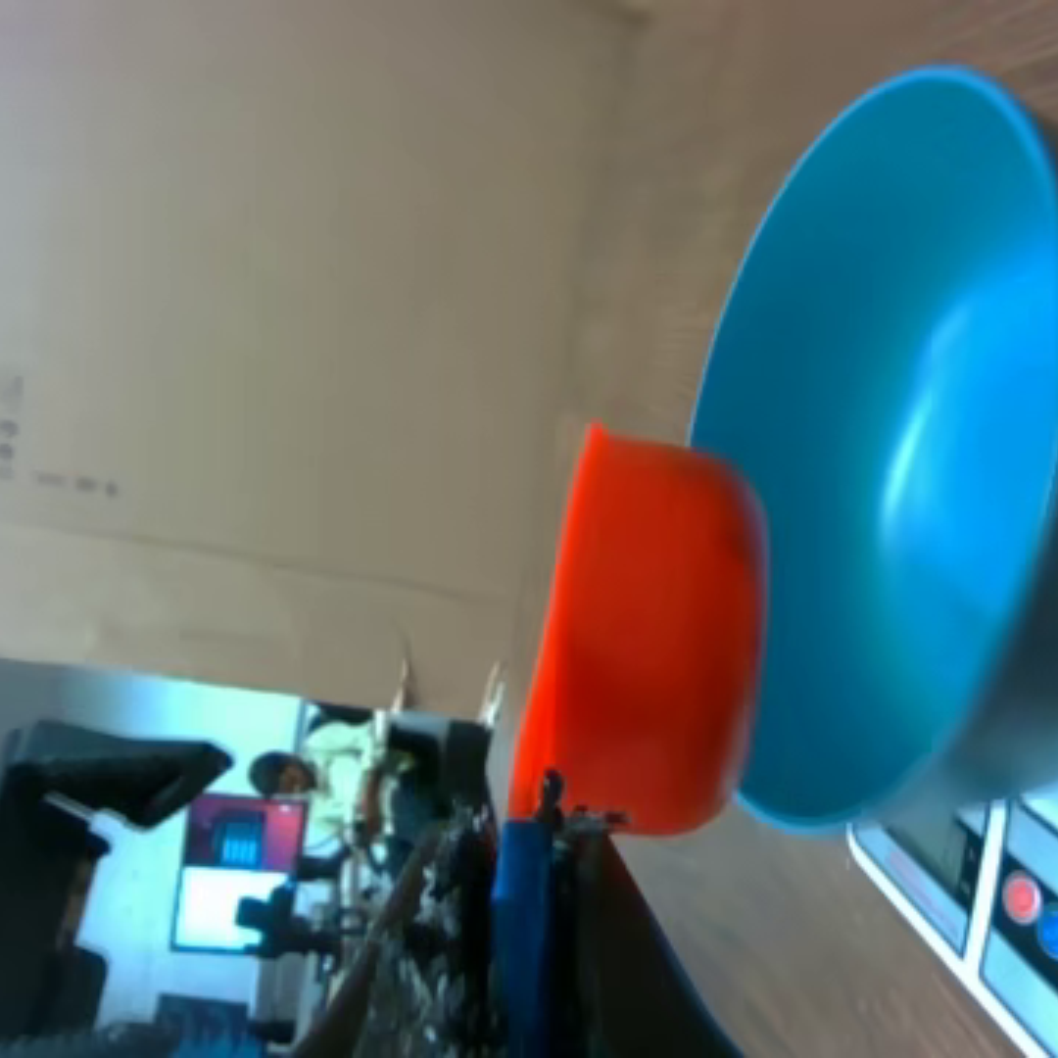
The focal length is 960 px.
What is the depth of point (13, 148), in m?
0.860
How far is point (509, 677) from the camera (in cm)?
100.9
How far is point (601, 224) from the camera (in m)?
0.922
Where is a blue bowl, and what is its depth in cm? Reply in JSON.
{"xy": [983, 362], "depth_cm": 25.6}
